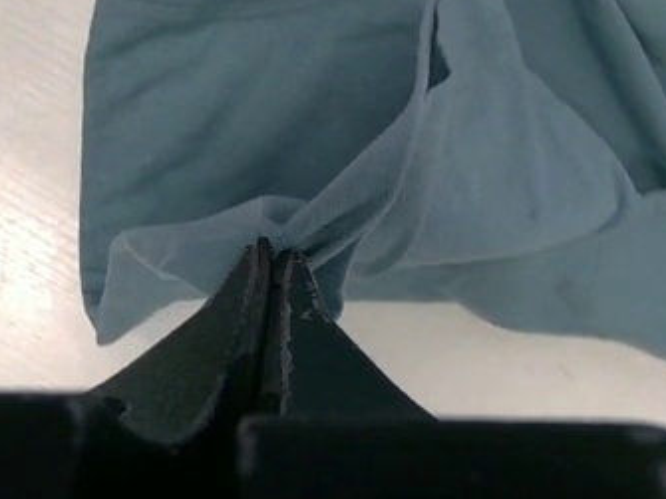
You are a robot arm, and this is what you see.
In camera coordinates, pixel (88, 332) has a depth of 34.5 cm.
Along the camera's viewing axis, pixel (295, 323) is 10.5 cm out.
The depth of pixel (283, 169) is 34.2 cm.
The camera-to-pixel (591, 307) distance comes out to 36.3 cm.
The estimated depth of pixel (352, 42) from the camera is 33.4 cm.
